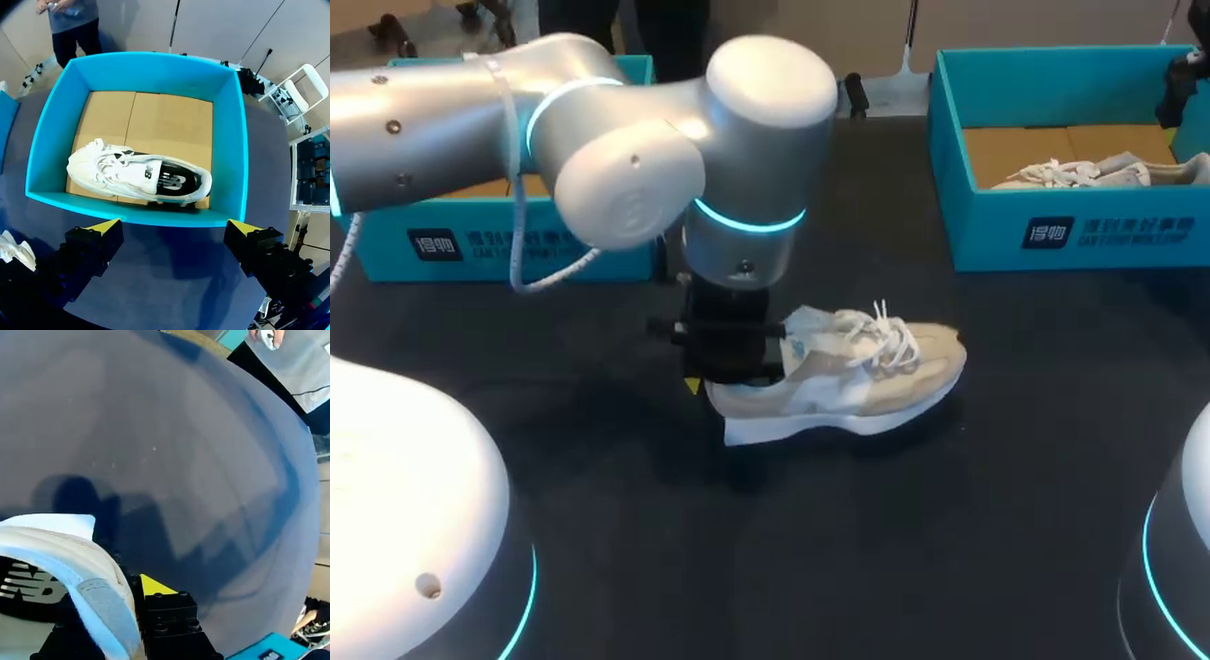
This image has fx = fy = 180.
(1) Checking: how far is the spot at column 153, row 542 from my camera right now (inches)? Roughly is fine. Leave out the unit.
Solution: 8
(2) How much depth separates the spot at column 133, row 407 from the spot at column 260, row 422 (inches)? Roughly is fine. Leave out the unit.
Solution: 4
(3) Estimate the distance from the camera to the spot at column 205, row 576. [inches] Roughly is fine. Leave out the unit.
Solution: 9
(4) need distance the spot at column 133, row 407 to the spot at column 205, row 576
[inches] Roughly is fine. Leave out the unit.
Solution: 9
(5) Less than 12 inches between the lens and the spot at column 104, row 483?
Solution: Yes.
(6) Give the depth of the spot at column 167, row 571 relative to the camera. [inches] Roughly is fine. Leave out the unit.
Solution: 8
